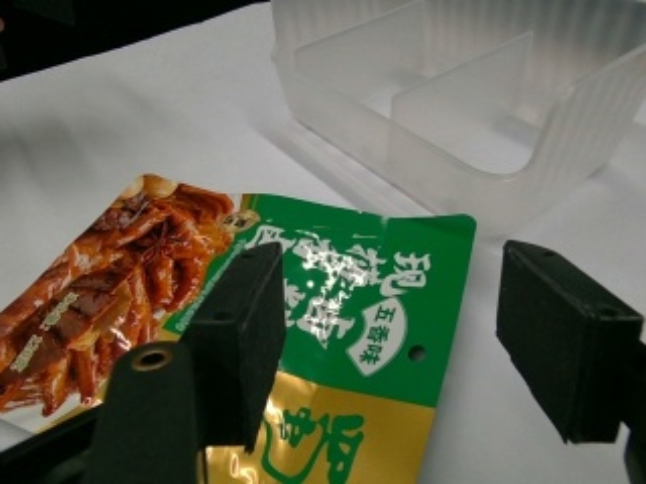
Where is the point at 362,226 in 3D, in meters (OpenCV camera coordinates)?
(0.022, -0.008, 0.245)

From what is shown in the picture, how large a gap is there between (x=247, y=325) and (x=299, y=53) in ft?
0.900

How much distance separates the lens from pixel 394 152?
0.849 ft

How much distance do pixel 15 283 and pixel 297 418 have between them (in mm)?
194

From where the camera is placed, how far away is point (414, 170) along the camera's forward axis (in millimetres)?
251

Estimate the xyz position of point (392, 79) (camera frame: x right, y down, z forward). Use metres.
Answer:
(0.059, -0.138, 0.367)

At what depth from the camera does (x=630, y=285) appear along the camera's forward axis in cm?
21.3

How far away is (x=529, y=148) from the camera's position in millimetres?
298

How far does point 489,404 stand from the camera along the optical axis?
0.599ft

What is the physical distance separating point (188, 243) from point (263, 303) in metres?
0.182

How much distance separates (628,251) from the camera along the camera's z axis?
0.228m

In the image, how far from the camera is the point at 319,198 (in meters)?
0.289

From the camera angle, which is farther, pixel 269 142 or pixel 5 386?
pixel 269 142

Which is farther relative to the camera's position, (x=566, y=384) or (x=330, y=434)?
(x=330, y=434)

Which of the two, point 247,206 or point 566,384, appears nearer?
point 566,384

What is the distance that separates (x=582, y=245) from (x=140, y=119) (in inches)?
13.91

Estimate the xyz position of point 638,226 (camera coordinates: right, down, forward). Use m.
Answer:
(0.182, -0.009, 0.239)

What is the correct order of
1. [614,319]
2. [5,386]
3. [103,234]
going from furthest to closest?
[103,234] → [5,386] → [614,319]

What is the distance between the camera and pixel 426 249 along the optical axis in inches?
8.71

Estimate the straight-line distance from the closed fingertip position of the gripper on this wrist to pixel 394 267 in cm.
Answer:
11.1

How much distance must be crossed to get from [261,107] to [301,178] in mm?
110

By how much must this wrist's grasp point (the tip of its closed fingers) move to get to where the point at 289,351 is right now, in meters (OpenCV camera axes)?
(-0.032, 0.043, 0.088)

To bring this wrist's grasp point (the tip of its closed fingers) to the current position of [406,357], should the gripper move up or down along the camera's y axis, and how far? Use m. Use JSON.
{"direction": "down", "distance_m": 0.043}

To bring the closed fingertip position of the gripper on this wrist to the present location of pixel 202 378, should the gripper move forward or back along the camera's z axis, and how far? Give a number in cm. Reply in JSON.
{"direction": "back", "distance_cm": 3.9}

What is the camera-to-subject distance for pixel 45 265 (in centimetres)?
27.4

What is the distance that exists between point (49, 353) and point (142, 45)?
40.3 cm

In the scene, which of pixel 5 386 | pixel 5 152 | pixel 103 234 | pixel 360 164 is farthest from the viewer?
pixel 5 152
